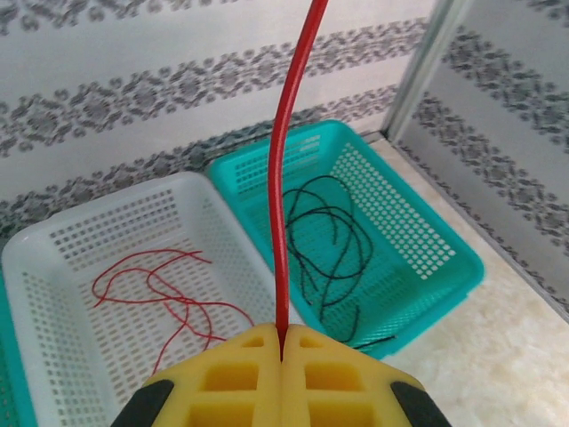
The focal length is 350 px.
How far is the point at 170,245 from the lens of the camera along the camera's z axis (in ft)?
1.788

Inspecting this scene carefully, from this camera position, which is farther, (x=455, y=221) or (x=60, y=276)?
(x=455, y=221)

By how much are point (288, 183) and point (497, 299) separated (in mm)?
398

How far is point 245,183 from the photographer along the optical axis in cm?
57.8

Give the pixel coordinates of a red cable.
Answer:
(277, 178)

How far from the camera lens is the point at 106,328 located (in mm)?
464

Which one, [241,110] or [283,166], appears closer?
[241,110]

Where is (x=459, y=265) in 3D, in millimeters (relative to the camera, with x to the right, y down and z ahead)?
(256, 69, 492)

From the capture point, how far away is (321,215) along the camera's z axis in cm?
61.5

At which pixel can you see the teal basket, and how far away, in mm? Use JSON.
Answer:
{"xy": [404, 227], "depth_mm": 556}

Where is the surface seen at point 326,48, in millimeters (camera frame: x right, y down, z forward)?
(75, -261, 541)

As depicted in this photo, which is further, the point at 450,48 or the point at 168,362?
the point at 450,48

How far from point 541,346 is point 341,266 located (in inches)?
12.81

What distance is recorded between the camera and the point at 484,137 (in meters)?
0.636

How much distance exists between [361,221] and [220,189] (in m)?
0.259

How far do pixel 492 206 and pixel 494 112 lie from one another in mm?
180

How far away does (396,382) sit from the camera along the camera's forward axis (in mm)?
63

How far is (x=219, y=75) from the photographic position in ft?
1.570

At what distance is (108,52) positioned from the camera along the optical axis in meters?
0.382
